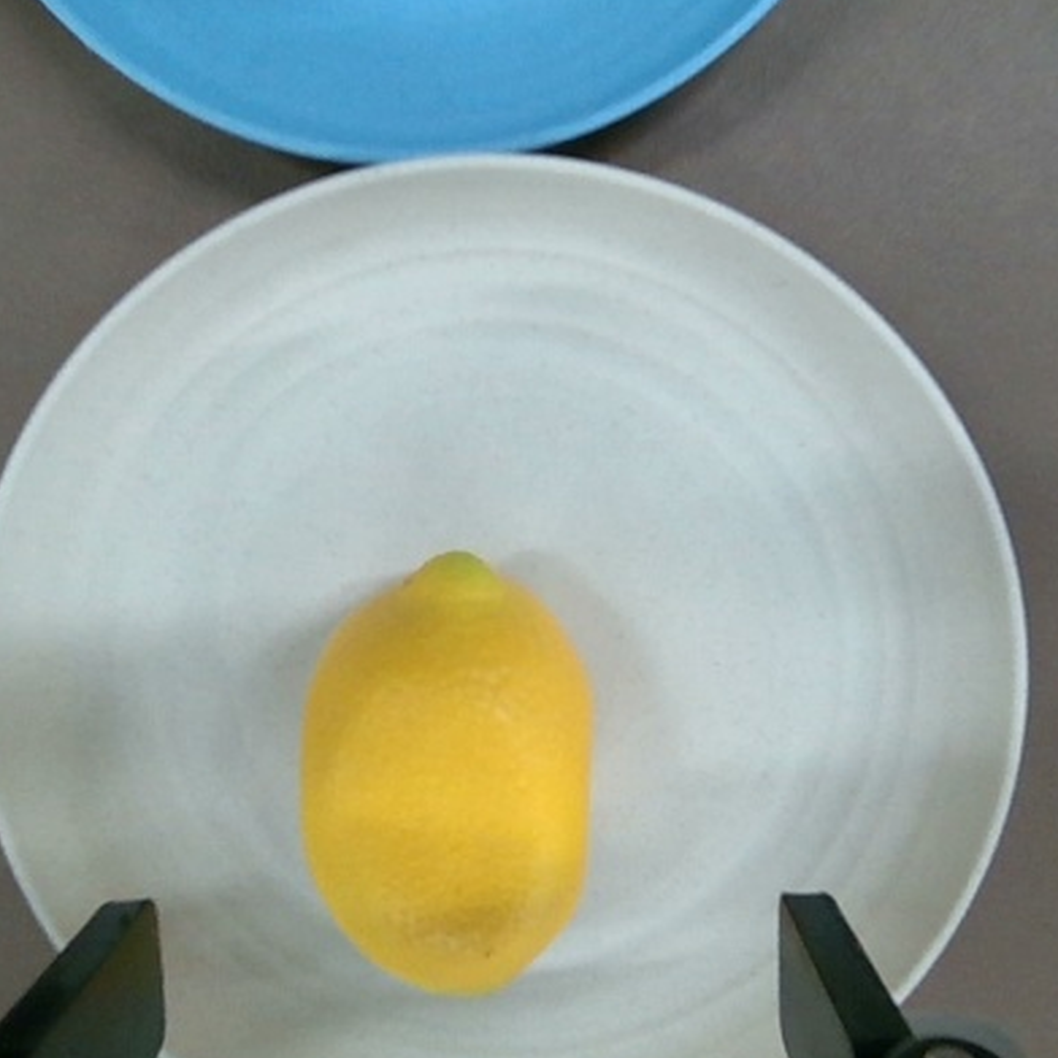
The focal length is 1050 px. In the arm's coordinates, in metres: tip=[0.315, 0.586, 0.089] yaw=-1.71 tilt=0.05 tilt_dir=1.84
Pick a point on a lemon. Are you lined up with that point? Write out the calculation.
Lemon: at (445, 767)
Where the gripper would land: (485, 848)
Gap right in the image ≈ -0.007 m
Gap up in the image ≈ 0.015 m
Image right, in the arm's axes = (cos(yaw), sin(yaw)) = (cos(-1.71), sin(-1.71)) = (-0.139, -0.990)
Image up, in the arm's axes = (-sin(yaw), cos(yaw)) = (0.990, -0.139)
Move = gap right × image right + gap up × image up = -0.007 × (-0.139, -0.990) + 0.015 × (0.990, -0.139) = (0.016, 0.005) m
New position = tip + move = (0.315, 0.586) + (0.016, 0.005) = (0.331, 0.591) m
Distance to move = √(0.016² + 0.005²) = 0.017 m
Lined up (within 0.02 m)? 0.017 < 0.02, so yes
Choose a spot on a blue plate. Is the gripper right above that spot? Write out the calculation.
Blue plate: at (320, 17)
Where the gripper would land: (485, 848)
Gap right in the image ≈ -0.037 m
Gap up in the image ≈ 0.161 m
Image right, in the arm's axes = (cos(yaw), sin(yaw)) = (cos(-1.71), sin(-1.71)) = (-0.139, -0.990)
Image up, in the arm's axes = (-sin(yaw), cos(yaw)) = (0.990, -0.139)
Move = gap right × image right + gap up × image up = -0.037 × (-0.139, -0.990) + 0.161 × (0.990, -0.139) = (0.165, 0.014) m
New position = tip + move = (0.315, 0.586) + (0.165, 0.014) = (0.480, 0.600) m
Distance to move = √(0.165² + 0.014²) = 0.166 m
Lined up (within 0.02 m)? 0.166 ≥ 0.02, so no
